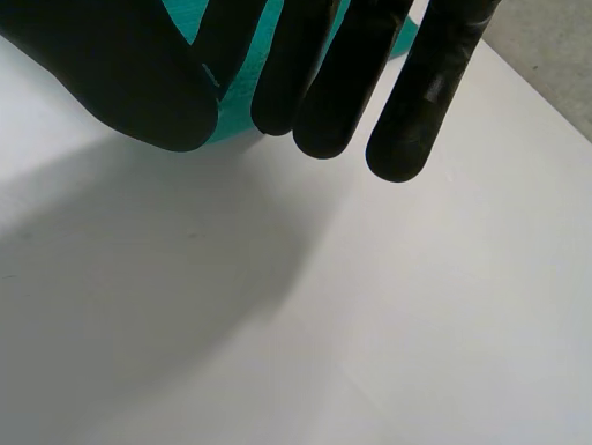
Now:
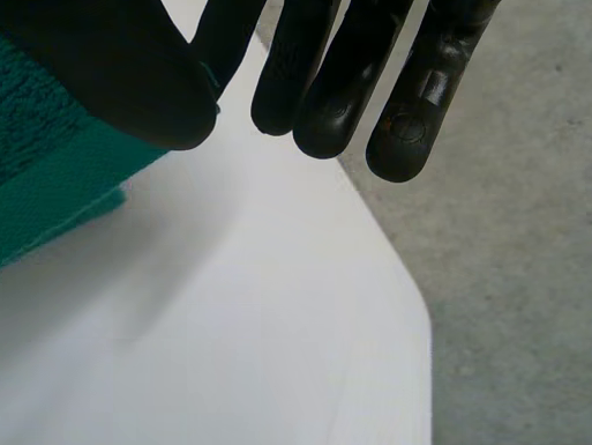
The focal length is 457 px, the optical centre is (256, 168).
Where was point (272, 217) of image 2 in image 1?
[504, 140]
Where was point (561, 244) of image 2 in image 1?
out of view
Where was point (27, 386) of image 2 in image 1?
[405, 230]
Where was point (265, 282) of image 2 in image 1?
[516, 186]
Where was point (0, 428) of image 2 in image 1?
[402, 249]
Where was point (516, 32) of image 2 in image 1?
out of view
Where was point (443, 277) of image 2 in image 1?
out of view
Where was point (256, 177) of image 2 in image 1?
[481, 110]
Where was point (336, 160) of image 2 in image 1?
[538, 93]
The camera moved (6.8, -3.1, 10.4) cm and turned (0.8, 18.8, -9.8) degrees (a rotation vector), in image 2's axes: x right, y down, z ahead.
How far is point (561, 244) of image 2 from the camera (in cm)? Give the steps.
Same point in image 1: out of view, so can't triangulate
Depth: about 50.7 cm
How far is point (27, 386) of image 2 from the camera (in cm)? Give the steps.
Same point in image 1: (405, 230)
Lens distortion: small
Corrected for the turn = (405, 230) rotated by (-0.8, -18.8, 9.8) degrees = (238, 244)
Parallax in x = 238 - 27 = 211 px
Pixels from centre = 238 - 256 = -18 px
Depth = (focal length * move right - pixels from centre * move ahead) / parallax = (457 * 6.8 - (-18) * 10.4) / 211 = (3107.6 - (-187.2)) / 211 = 3294.8 / 211 = 15.6 cm
